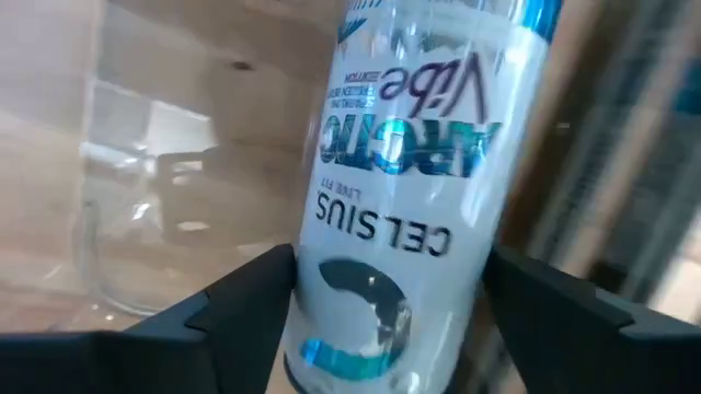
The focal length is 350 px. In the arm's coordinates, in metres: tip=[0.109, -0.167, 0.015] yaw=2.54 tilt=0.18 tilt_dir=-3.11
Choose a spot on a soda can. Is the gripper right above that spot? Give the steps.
Soda can: at (405, 219)
Where the gripper would land: (390, 257)
Offset right in the picture ≈ -0.004 m
Offset up in the picture ≈ 0.020 m
Picture right, in the arm's axes = (cos(yaw), sin(yaw)) = (cos(2.54), sin(2.54)) = (-0.824, 0.566)
Picture up, in the arm's axes = (-sin(yaw), cos(yaw)) = (-0.566, -0.824)
Move = offset right · picture right + offset up · picture up = -0.004 · (-0.824, 0.566) + 0.020 · (-0.566, -0.824) = (-0.008, -0.019) m
New position = tip + move = (0.109, -0.167) + (-0.008, -0.019) = (0.101, -0.186) m
Distance to move = √((-0.008)² + (-0.019)²) = 0.021 m
Lined up (within 0.02 m)? 0.021 ≥ 0.02, so no
